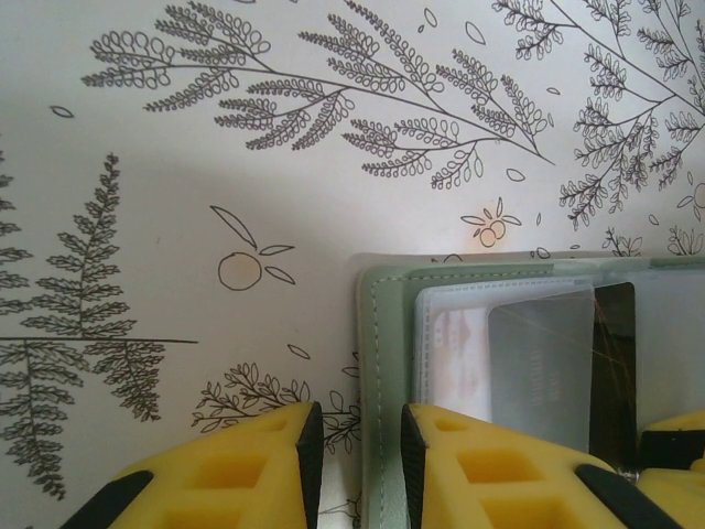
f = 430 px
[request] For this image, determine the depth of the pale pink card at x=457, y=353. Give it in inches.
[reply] Maybe 4.1in.
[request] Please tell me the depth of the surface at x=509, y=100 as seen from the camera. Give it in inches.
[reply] 4.4in.
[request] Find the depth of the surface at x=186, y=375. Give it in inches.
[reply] 3.3in from the camera.
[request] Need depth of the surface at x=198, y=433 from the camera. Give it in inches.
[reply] Its depth is about 3.4in.
